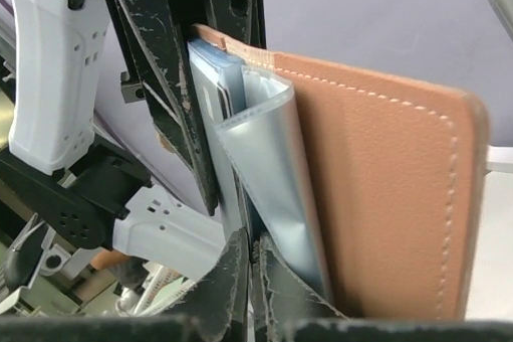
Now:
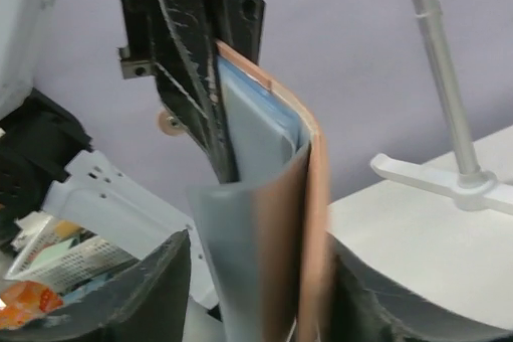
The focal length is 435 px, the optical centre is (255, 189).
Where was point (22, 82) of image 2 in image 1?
[82, 133]
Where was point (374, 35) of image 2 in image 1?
[445, 14]
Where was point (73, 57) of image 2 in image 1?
hidden
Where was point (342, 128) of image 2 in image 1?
hidden
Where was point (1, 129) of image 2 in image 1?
[74, 176]
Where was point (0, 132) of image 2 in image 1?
[72, 180]
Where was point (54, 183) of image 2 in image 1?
[116, 221]
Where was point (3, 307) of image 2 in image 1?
out of view
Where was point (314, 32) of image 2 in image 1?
[375, 28]
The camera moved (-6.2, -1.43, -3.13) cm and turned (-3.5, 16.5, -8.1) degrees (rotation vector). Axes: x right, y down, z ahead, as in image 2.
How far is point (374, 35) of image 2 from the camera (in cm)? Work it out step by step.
Same point in image 1: (445, 14)
Lens distortion: small
With the camera's turn undone = (445, 14) rotated by (3.5, -16.5, 8.1) degrees = (335, 17)
Shift in x = 335 - 374 = -39 px
Pixels from centre = 335 - 255 = 80 px
Depth = (focal length * move right - pixels from centre * move ahead) / shift = (435 * (-6.2) - 80 * (-3.13)) / (-39) = (-2697 - (-250.4)) / (-39) = -2446.6 / (-39) = 62.7 cm
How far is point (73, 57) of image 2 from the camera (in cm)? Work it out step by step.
Same point in image 1: hidden, so can't triangulate
Depth by eye ~ 65.3 cm
